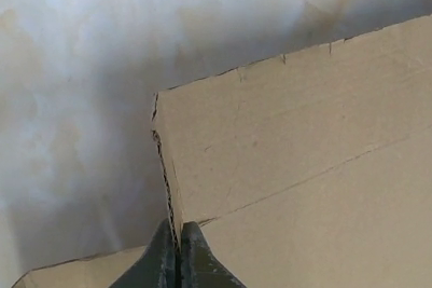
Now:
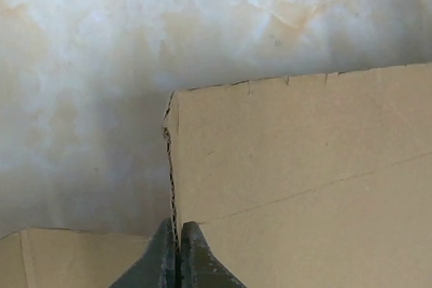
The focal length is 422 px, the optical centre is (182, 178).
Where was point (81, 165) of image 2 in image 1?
[87, 194]
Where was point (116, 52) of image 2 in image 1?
[124, 60]
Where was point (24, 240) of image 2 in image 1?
[28, 286]
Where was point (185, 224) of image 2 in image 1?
on the gripper
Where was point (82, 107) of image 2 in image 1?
[86, 128]
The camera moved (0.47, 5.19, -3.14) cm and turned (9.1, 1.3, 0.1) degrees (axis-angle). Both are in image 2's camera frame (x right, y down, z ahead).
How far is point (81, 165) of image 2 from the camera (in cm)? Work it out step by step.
Match in image 1: (87, 194)
Lens distortion: small
Without the rotation = (87, 194) rotated by (-9.1, -1.3, -0.1) degrees = (75, 263)
Parallax in y = 263 - 165 = 98 px
Pixels from centre = 263 - 178 = 85 px
Depth = (focal length * move down - pixels from centre * move ahead) / parallax = (422 * 5.19 - 85 * (-3.14)) / 98 = (2190.18 - (-266.9)) / 98 = 2457.08 / 98 = 25.1 cm
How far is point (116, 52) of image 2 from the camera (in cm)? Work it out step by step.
Match in image 1: (124, 60)
Lens distortion: small
Without the rotation = (124, 60) rotated by (-9.1, -1.3, -0.1) degrees = (116, 130)
Parallax in y = 130 - 52 = 78 px
Pixels from centre = 130 - 178 = -48 px
Depth = (focal length * move down - pixels from centre * move ahead) / parallax = (422 * 5.19 - (-48) * (-3.14)) / 78 = (2190.18 - 150.72) / 78 = 2039.46 / 78 = 26.1 cm
